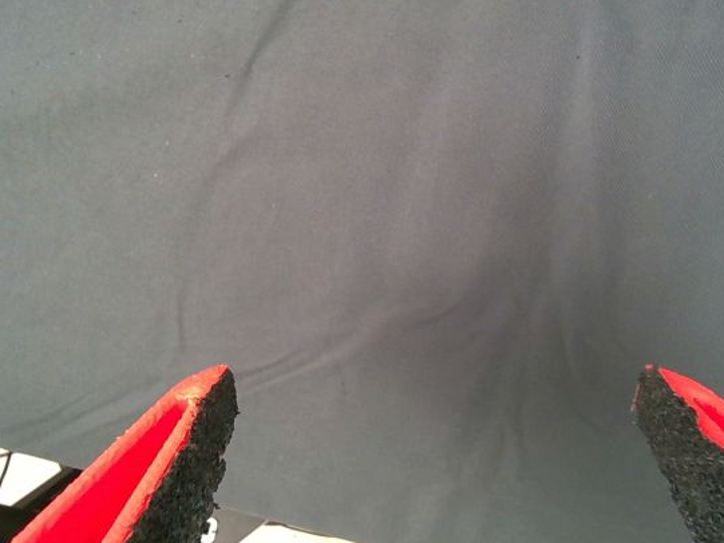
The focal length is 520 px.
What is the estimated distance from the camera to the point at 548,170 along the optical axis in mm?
209

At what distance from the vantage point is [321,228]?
0.224 metres

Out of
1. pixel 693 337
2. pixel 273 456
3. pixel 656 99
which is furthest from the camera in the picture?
pixel 273 456

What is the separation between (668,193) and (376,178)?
4.84 inches

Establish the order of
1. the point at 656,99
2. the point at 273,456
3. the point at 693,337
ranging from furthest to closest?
1. the point at 273,456
2. the point at 693,337
3. the point at 656,99

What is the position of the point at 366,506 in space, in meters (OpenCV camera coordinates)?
(0.002, 0.120, 0.264)

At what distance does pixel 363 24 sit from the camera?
20.0cm

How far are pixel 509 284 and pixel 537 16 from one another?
109mm

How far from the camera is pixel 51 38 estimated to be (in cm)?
21.1

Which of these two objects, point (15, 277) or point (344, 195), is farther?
point (15, 277)

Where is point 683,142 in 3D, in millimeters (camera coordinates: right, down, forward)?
(132, -53, 202)

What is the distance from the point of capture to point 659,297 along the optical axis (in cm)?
22.0

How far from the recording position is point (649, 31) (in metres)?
0.192

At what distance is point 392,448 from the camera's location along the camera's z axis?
253 millimetres

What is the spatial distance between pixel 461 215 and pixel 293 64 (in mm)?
92

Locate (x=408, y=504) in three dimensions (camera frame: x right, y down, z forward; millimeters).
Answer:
(24, 119, 262)

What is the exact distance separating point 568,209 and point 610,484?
14.2 cm

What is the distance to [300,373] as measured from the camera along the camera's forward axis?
0.245 m

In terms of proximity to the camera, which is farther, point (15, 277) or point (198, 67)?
point (15, 277)

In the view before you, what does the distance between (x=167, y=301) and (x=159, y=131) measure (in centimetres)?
7.5

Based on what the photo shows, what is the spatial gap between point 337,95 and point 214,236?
80 mm

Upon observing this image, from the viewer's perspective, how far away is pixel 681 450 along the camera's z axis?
79mm

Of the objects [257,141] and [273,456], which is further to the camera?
[273,456]
